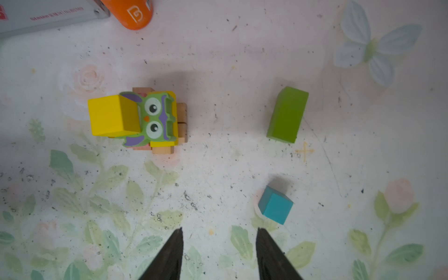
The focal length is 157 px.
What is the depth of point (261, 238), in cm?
8.3
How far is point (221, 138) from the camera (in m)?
0.225
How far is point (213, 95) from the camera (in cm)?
22.3
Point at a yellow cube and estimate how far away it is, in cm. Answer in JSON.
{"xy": [109, 116], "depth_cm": 13.6}
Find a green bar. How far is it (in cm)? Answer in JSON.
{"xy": [287, 115], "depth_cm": 19.1}
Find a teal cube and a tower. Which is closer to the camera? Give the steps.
Teal cube: pixel (275, 205), depth: about 19.7 cm
Tower: pixel (135, 121), depth: about 15.6 cm
Depths: 15.6 < 19.7
Closer to the camera: tower
